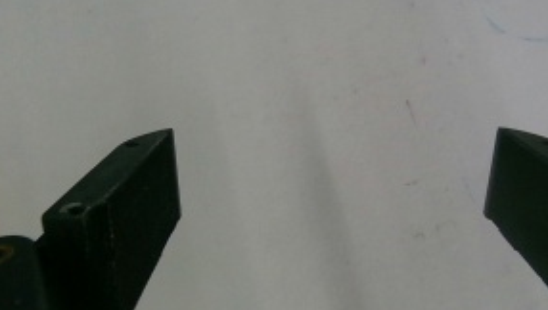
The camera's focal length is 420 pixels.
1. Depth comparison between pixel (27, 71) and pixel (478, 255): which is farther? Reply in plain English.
Pixel (27, 71) is further away.
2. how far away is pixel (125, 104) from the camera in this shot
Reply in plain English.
I'd estimate 242 millimetres.
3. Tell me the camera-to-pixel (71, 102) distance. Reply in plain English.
Around 245 millimetres.
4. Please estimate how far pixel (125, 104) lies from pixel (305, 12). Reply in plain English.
roughly 118 millimetres
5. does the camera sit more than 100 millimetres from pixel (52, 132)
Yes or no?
Yes
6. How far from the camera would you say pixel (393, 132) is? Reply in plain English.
That's 227 millimetres.
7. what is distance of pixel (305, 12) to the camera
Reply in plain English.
About 243 millimetres from the camera.
